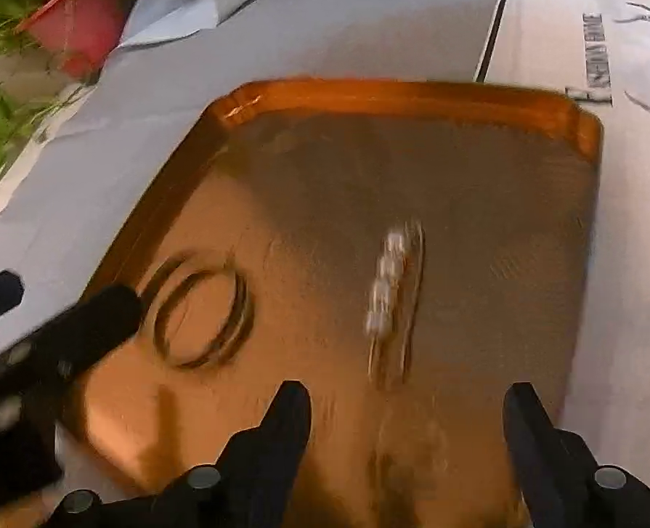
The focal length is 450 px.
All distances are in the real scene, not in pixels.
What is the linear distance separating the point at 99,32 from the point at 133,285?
437 millimetres

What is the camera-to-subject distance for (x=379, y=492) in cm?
14.3

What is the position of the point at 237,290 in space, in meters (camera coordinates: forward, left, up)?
(0.219, 0.044, -0.013)

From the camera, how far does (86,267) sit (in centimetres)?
28.6

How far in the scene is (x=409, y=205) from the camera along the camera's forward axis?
0.687 ft

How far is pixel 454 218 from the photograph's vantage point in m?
0.196

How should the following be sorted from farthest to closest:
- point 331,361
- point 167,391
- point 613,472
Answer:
1. point 167,391
2. point 331,361
3. point 613,472

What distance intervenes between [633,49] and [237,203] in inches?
10.96

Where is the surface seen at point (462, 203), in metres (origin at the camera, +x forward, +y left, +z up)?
(0.199, -0.063, 0.028)

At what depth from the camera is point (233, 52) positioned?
39.6cm

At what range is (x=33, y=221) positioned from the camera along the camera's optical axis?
371 millimetres

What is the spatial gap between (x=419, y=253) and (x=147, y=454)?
158 millimetres

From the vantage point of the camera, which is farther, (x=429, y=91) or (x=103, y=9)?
(x=103, y=9)

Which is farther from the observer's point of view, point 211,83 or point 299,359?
point 211,83

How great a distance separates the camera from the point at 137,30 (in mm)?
506

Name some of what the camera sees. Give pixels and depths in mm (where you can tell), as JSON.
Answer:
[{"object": "white patterned cloth", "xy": [642, 230], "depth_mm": 156}, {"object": "red pot", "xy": [79, 19], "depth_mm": 449}, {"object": "thin dark bangle", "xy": [204, 317]}, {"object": "pale beaded bracelet", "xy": [395, 281]}, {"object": "shiny copper tray", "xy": [584, 121], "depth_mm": 187}]

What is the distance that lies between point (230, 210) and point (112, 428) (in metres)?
0.138

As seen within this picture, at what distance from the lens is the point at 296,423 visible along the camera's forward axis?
0.348ft
